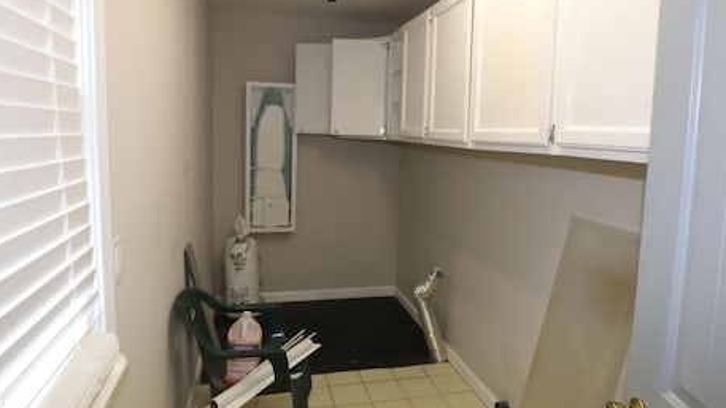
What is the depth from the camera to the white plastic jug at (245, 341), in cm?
215.4
